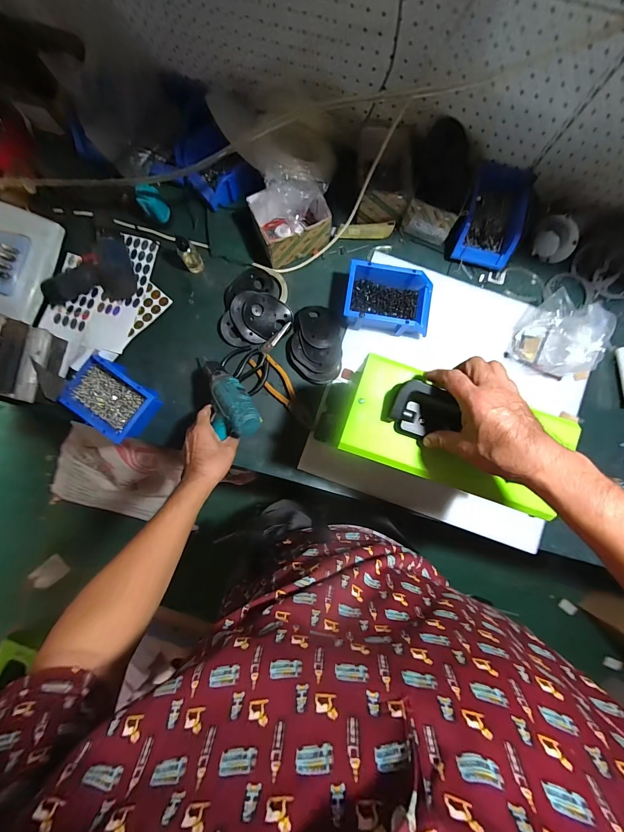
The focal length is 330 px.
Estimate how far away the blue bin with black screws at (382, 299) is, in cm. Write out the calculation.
Edge pixels: (345, 292), (430, 307)
Actual span parallel to the image plane ≈ 17.6 cm
Span in pixels = √((430 - 345)² + (307 - 292)²) = 86 px
Distance from the camera = focal length × actual span / span in pixels = 330 × 17.6 / 86 = 67.5 cm
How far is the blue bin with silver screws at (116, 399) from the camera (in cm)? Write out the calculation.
Edge pixels: (75, 374), (146, 427)
Actual span parallel to the image plane ≈ 17.7 cm
Span in pixels = √((146 - 75)² + (427 - 374)²) = 89 px
Distance from the camera = focal length × actual span / span in pixels = 330 × 17.7 / 89 = 65.6 cm
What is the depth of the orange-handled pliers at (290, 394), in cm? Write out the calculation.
Edge pixels: (264, 355), (309, 430)
Actual span parallel to the image plane ≈ 18.8 cm
Span in pixels = √((309 - 264)² + (430 - 355)²) = 87 px
Distance from the camera = focal length × actual span / span in pixels = 330 × 18.8 / 87 = 71.3 cm
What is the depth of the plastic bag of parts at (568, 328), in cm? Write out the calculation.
Edge pixels: (519, 320), (604, 356)
Actual span parallel to the image plane ≈ 19.0 cm
Span in pixels = √((604 - 519)² + (356 - 320)²) = 92 px
Distance from the camera = focal length × actual span / span in pixels = 330 × 19.0 / 92 = 68.2 cm
